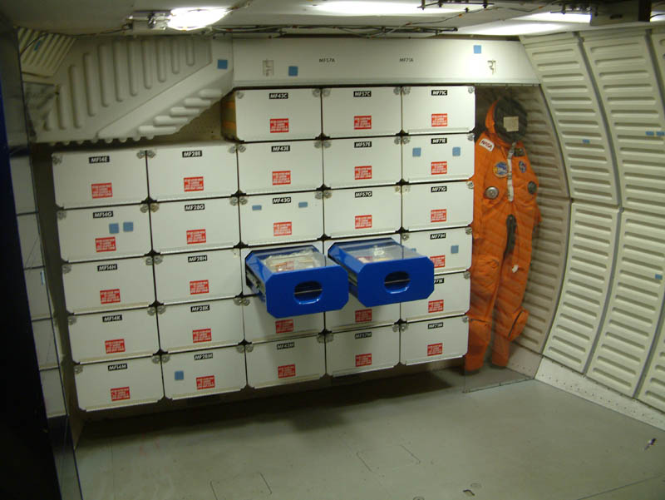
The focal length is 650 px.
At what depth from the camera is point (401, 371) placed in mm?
6562

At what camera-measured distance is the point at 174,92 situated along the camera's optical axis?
16.1 feet

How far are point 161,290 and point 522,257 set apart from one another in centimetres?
348

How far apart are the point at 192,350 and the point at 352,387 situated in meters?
1.73

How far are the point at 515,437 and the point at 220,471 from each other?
2388 millimetres

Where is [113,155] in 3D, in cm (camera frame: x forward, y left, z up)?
(485, 163, 70)

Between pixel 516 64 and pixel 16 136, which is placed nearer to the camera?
pixel 16 136

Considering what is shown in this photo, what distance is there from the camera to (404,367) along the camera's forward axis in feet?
21.6

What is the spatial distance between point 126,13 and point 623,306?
4546mm

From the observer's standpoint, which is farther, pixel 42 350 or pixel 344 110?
pixel 344 110

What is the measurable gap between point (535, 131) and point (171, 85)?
340cm

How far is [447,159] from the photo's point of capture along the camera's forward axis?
5.61 metres

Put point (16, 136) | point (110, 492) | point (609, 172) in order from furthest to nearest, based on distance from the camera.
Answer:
point (609, 172) → point (110, 492) → point (16, 136)

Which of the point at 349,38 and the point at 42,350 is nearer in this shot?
the point at 42,350

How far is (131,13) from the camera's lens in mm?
3812

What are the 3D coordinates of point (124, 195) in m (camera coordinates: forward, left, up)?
(4.92, 1.57, 0.41)

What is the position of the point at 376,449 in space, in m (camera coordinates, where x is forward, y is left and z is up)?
(5.17, -0.35, -1.59)

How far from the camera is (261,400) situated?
604 cm

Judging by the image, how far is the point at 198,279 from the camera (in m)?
5.20

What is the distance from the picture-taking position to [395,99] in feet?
17.7

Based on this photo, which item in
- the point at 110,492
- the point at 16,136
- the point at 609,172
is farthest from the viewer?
the point at 609,172

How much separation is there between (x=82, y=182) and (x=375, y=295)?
232 cm

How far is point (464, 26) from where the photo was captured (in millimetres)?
5008
